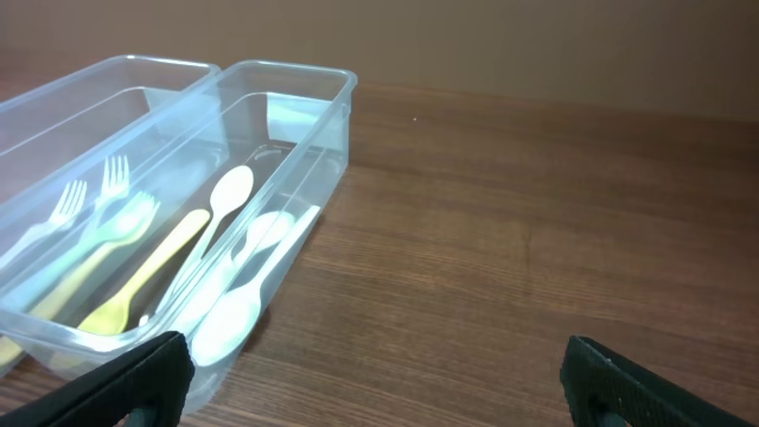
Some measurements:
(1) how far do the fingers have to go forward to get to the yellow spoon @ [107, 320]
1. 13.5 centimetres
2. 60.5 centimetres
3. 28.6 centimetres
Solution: 1
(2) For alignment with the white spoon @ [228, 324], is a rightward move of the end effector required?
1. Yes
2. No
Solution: 2
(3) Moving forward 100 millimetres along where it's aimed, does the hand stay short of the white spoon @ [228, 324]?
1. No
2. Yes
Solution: 2
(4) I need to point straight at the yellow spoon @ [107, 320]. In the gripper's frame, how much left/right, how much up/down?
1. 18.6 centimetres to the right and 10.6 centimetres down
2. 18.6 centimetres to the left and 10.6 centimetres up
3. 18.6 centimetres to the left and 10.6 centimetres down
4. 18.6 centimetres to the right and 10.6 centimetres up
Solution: 3
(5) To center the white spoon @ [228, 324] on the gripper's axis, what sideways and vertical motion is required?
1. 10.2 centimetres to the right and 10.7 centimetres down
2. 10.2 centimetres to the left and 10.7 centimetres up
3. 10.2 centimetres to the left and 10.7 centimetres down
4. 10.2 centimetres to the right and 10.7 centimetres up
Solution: 3
